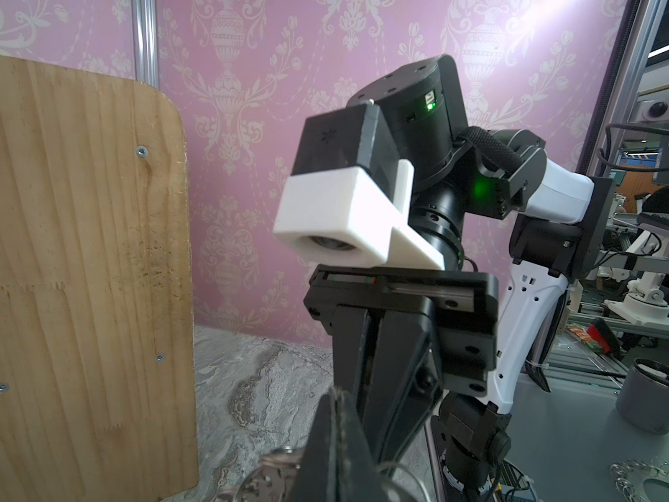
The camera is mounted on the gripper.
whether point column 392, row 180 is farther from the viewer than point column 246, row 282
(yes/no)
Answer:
No.
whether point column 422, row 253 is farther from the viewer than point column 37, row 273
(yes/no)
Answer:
No.
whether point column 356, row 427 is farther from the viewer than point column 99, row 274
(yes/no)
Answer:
No.
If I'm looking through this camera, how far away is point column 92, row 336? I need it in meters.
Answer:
0.294m.
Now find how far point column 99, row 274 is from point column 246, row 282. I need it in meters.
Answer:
0.508m.
